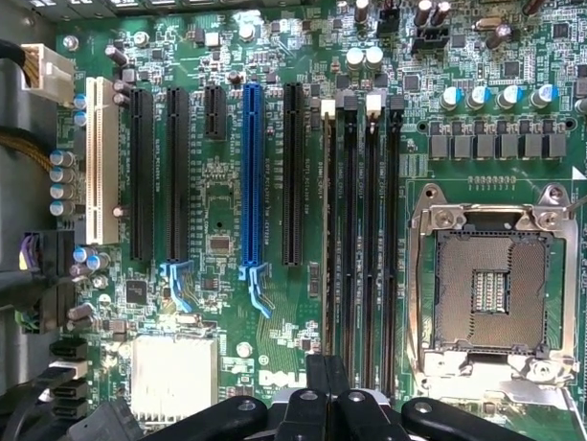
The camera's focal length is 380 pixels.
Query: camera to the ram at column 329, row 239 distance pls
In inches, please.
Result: Maybe 7.5 in.
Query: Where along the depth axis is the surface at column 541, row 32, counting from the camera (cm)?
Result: Looks like 17.6 cm.
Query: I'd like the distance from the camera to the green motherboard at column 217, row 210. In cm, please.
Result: It's 20.0 cm away.
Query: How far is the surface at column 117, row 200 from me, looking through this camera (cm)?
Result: It's 20.3 cm away.
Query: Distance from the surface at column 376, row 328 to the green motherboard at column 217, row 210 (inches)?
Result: Just about 4.0 in.
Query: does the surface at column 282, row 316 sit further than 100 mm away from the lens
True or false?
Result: true
